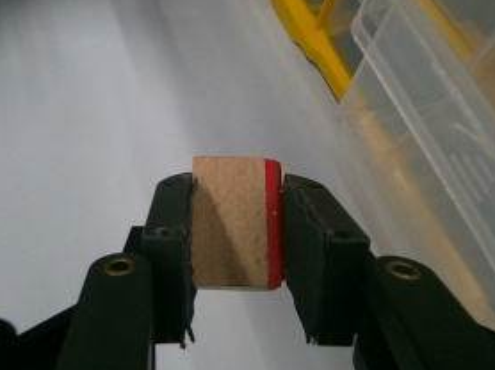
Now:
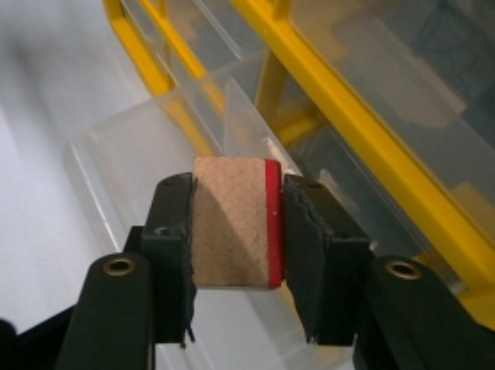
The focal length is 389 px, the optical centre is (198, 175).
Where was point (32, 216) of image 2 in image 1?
[147, 141]
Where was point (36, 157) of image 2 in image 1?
[153, 77]
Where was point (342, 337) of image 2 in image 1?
on the gripper
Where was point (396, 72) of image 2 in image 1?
out of view
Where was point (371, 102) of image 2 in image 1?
out of view
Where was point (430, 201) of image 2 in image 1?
out of view
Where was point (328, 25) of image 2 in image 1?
out of view
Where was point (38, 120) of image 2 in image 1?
[157, 37]
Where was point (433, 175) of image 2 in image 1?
out of view
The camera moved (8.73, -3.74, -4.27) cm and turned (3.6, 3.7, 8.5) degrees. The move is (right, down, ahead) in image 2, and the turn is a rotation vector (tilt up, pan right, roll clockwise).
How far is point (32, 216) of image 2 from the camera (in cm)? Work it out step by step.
Same point in image 1: (147, 141)
Lens distortion: small
Without the rotation = (147, 141) rotated by (-3.6, -3.7, -8.5) degrees = (119, 175)
Disparity in x = 119 - 32 = 87 px
Pixels from centre = 119 - 198 = -79 px
Depth = (focal length · move right - pixels from centre · move ahead) / disparity = (389 · 8.73 - (-79) · (-4.27)) / 87 = (3395.97 - 337.33) / 87 = 3058.64 / 87 = 35.2 cm
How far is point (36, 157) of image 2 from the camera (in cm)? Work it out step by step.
Same point in image 1: (153, 77)
Lens distortion: small
Without the rotation = (153, 77) rotated by (-3.6, -3.7, -8.5) degrees = (116, 111)
Disparity in x = 116 - 36 = 80 px
Pixels from centre = 116 - 198 = -82 px
Depth = (focal length · move right - pixels from centre · move ahead) / disparity = (389 · 8.73 - (-82) · (-4.27)) / 80 = (3395.97 - 350.14) / 80 = 3045.83 / 80 = 38.1 cm
